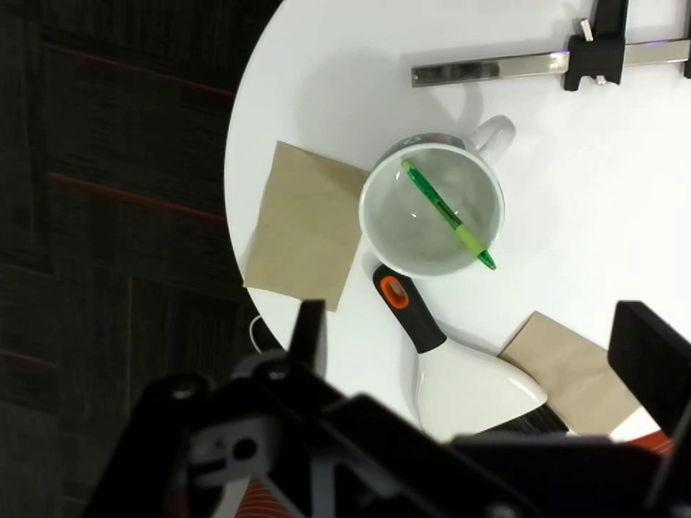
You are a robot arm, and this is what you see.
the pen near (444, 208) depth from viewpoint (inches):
18
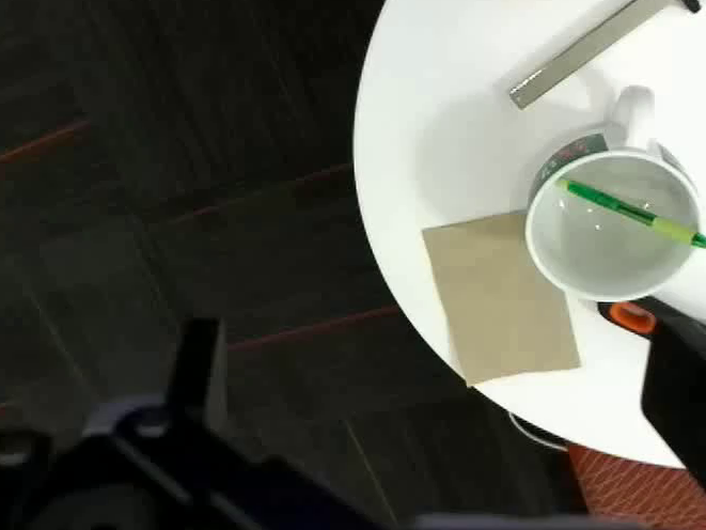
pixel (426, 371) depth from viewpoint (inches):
64
